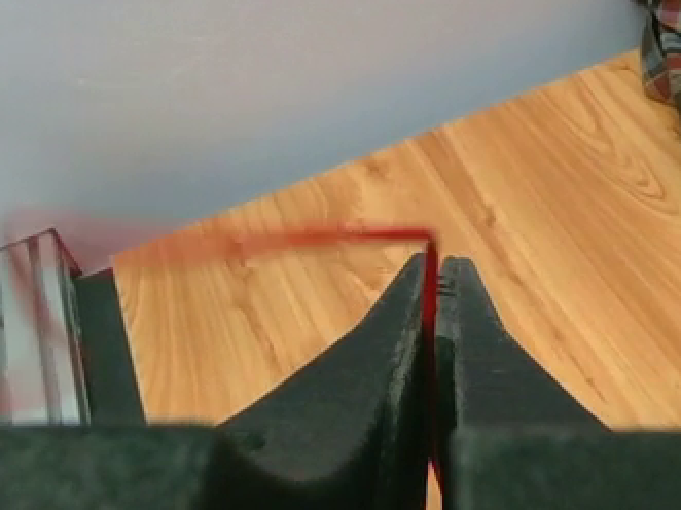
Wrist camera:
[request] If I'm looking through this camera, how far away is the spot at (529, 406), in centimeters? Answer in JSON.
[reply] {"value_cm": 8}
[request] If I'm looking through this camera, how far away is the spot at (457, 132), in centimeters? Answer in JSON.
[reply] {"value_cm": 69}
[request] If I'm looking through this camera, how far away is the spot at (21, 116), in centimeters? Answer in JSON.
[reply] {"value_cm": 64}
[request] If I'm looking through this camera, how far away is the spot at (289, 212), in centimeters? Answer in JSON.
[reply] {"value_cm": 68}
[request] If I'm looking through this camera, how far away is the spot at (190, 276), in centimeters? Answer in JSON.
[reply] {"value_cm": 66}
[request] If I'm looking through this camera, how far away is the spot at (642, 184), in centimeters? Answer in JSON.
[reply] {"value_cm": 62}
